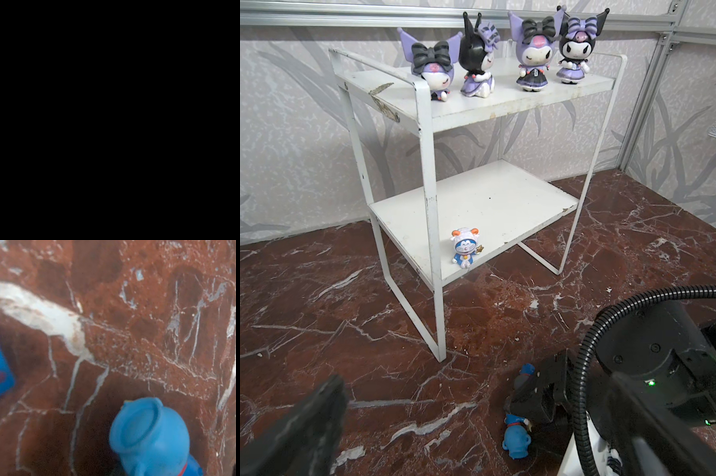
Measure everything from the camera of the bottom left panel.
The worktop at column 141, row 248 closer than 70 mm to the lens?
no
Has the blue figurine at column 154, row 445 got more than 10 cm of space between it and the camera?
no
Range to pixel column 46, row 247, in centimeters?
about 8.2 cm
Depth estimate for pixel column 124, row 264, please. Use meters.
about 0.096 m
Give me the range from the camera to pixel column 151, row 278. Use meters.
about 0.103 m
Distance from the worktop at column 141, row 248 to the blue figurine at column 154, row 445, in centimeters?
about 7.8 cm
